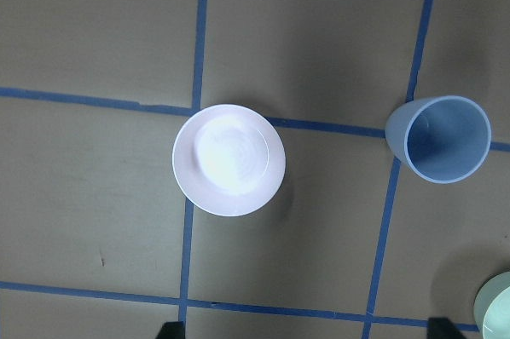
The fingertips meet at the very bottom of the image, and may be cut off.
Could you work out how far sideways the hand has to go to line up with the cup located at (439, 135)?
right: 171 mm
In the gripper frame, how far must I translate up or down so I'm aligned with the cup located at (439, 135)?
up: 84 mm
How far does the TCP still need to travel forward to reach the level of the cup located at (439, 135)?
283 mm
